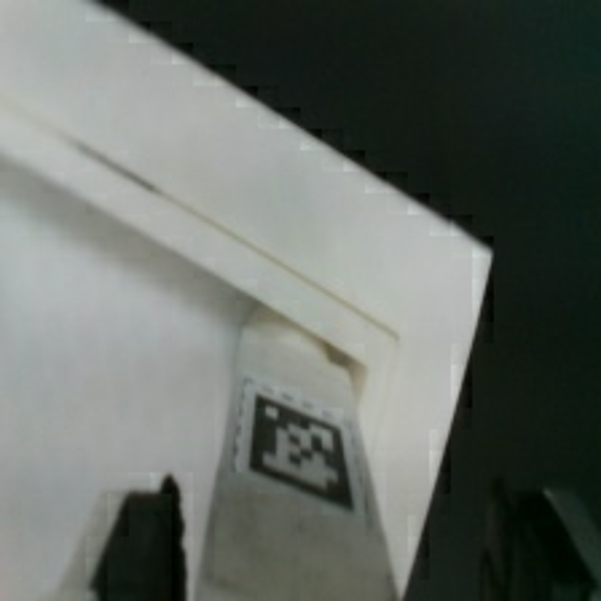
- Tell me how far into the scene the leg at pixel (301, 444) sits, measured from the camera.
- Maybe 9.0 centimetres.
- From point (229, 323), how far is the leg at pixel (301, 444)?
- It comes to 5.9 centimetres.
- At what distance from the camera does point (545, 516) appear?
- Estimated at 7.4 centimetres.
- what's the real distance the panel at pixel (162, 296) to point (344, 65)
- Somewhere around 7.3 centimetres.
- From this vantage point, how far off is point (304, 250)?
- The camera is 11.5 centimetres from point (304, 250).
